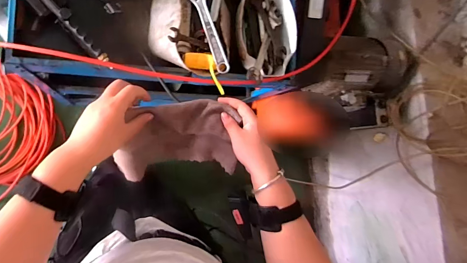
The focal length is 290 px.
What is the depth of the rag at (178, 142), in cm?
47.2
